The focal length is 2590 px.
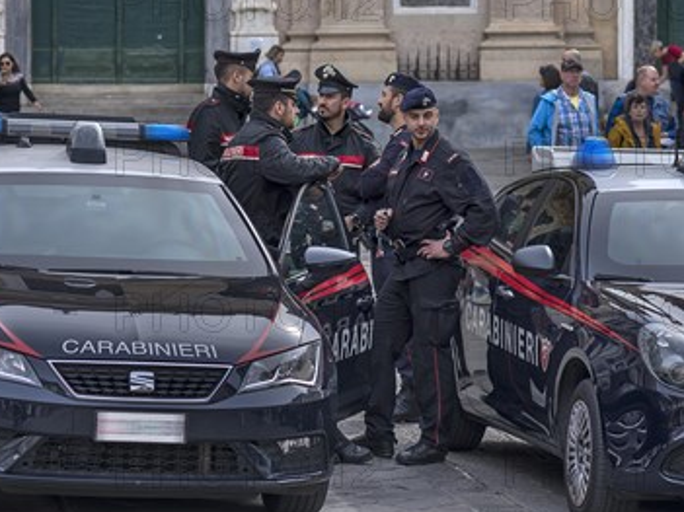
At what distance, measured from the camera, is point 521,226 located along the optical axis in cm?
1264

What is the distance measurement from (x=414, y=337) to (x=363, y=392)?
37 cm

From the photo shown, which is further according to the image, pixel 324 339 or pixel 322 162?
pixel 322 162

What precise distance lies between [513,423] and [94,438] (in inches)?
110

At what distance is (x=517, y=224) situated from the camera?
12.7m

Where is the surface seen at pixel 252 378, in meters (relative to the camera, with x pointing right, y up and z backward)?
(-0.35, -0.48, -10.06)

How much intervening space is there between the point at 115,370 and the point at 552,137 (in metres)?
9.37

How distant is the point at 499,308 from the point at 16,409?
323 cm

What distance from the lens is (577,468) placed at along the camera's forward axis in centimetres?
1083

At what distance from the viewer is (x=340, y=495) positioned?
11.3 metres

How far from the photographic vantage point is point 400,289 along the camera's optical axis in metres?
12.5

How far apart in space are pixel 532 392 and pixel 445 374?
91cm

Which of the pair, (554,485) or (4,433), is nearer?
(4,433)

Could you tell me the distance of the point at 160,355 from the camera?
9.88m

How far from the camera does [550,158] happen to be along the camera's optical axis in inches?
582

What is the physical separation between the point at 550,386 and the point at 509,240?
154 centimetres

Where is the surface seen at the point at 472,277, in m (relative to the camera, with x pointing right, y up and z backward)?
(0.65, -0.11, -12.87)

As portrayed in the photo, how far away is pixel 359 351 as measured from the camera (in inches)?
489

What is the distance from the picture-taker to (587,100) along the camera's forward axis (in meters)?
19.1

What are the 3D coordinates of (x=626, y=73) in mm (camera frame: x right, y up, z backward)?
(3242, 2088, -29484)
